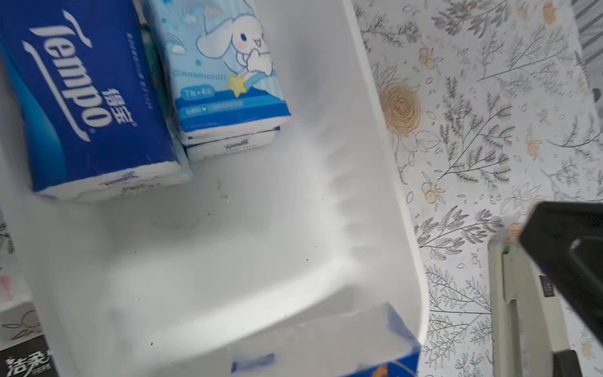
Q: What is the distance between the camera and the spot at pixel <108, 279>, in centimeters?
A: 17.6 centimeters
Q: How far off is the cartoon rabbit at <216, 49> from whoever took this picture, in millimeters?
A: 154 millimeters
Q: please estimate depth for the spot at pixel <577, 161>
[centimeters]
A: 34.5 centimeters
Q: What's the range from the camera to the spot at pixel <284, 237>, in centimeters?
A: 21.3 centimeters
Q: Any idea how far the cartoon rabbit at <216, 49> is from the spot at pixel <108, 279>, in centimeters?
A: 12.1 centimeters
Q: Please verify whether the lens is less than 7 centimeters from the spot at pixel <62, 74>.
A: no
